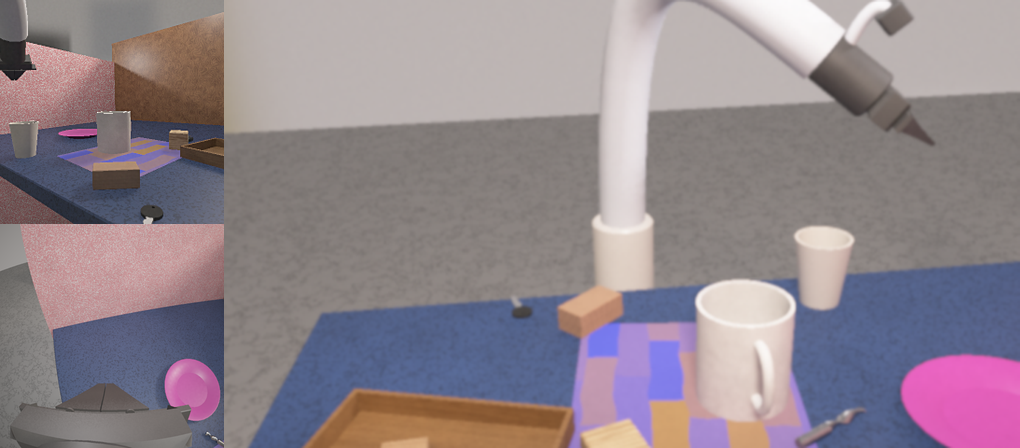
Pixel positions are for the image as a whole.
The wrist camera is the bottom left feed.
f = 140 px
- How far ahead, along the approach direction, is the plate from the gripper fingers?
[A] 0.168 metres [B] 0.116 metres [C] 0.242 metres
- [A] 0.168 metres
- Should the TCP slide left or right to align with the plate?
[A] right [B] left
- [A] right
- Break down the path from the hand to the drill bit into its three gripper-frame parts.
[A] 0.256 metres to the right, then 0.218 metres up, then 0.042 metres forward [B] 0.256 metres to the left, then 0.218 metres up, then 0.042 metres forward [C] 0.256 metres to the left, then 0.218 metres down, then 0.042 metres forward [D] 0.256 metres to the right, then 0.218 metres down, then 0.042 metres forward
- [D] 0.256 metres to the right, then 0.218 metres down, then 0.042 metres forward
